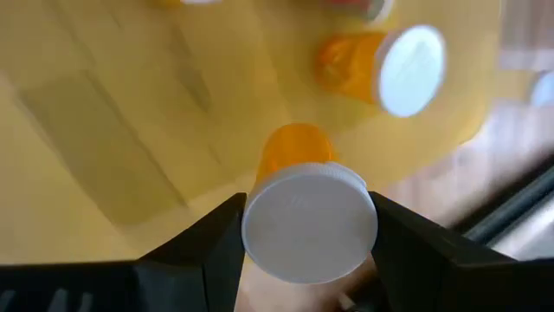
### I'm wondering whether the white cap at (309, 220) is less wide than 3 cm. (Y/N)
N.

